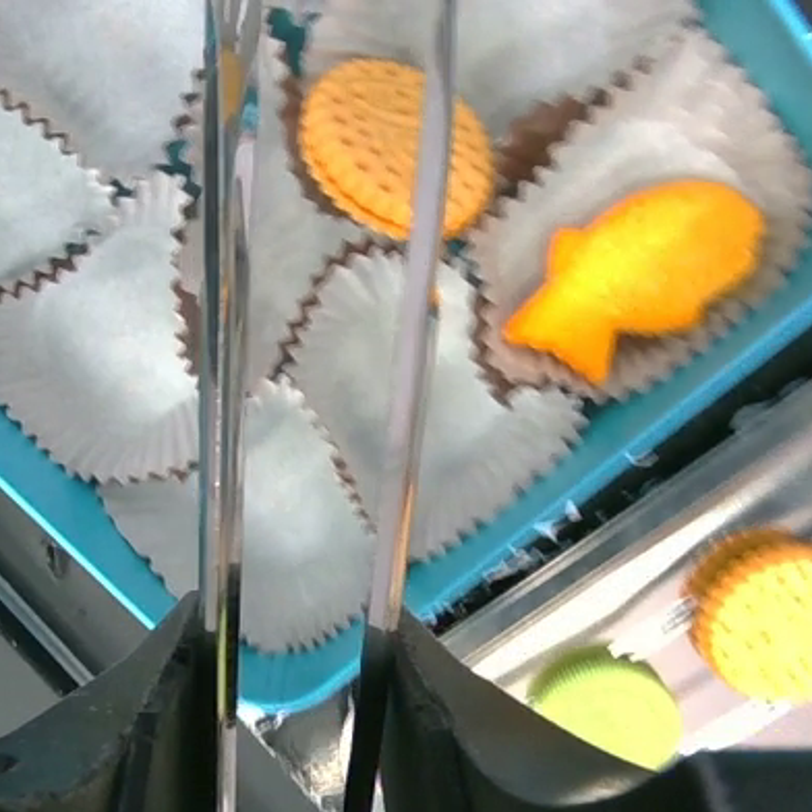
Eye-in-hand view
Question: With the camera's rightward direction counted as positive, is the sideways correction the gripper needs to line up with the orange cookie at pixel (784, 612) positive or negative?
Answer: positive

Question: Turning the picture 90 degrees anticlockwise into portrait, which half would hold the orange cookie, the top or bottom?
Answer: top

